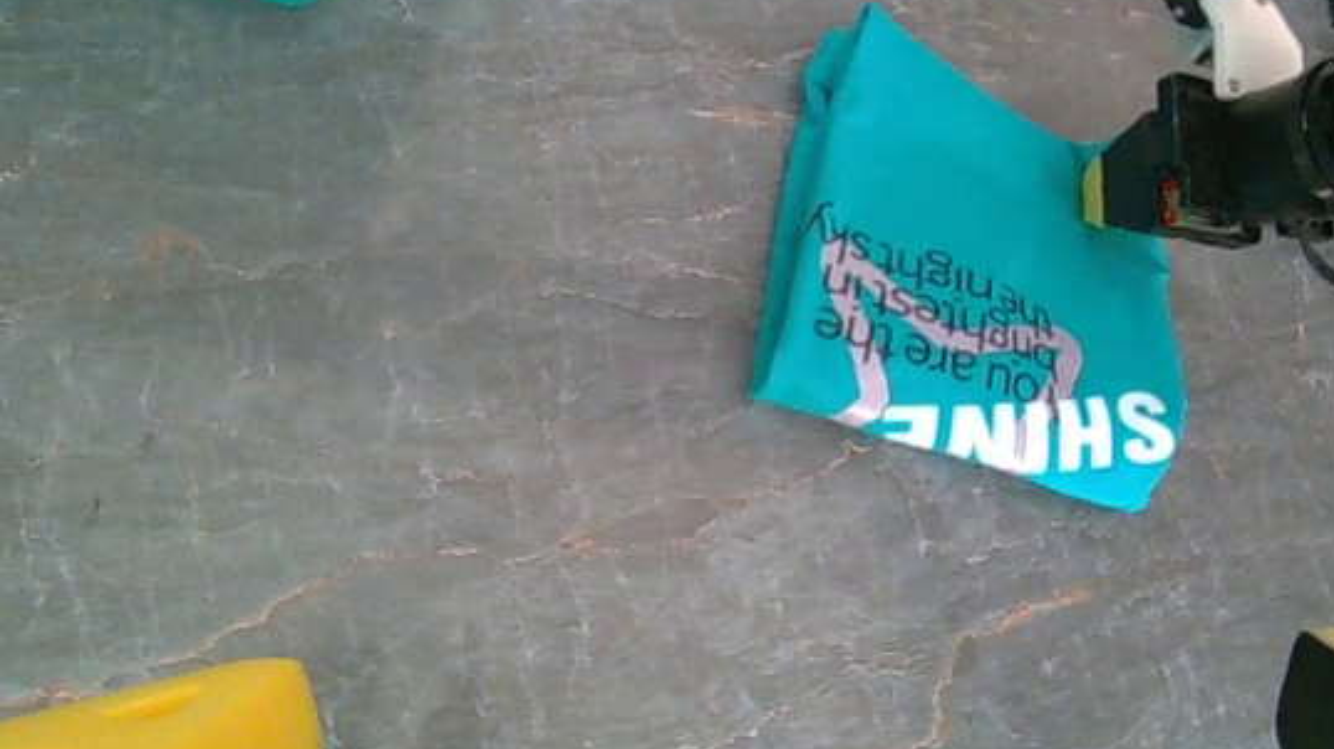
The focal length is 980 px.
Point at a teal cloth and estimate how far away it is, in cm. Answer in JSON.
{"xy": [950, 313], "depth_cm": 42.5}
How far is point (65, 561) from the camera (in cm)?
30.0
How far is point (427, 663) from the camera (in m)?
0.331
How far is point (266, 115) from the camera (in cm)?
36.9
